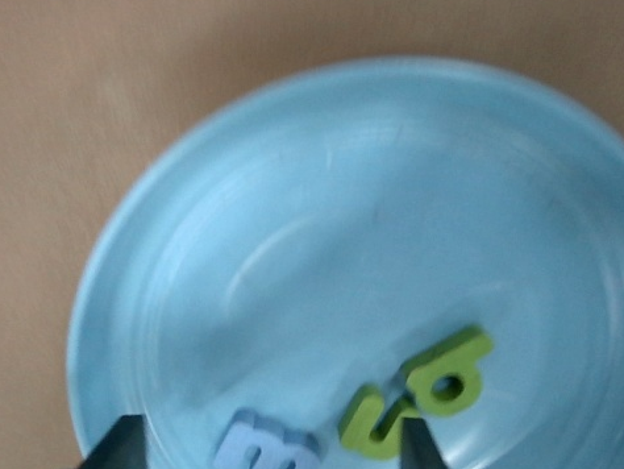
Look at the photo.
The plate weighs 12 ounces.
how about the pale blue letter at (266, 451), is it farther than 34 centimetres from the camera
No.
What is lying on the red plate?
The plate is blue, not red, and it has some letter shapes on it.
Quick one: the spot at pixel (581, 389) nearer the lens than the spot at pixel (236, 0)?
No.
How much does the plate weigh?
12 ounces
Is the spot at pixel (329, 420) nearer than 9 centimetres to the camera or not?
No.
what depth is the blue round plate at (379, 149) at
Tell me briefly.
The camera sees the blue round plate at (379, 149) at a depth of 16.0 centimetres.
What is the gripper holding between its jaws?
Nothing, the jaws are open
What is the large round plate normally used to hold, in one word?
Food
